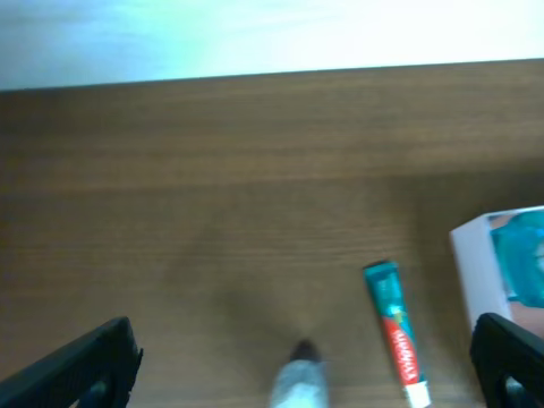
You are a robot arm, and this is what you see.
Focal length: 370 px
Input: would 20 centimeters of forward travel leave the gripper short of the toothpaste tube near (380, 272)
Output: yes
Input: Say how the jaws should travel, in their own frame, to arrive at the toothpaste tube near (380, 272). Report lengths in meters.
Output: right by 0.079 / down by 0.176 / forward by 0.264
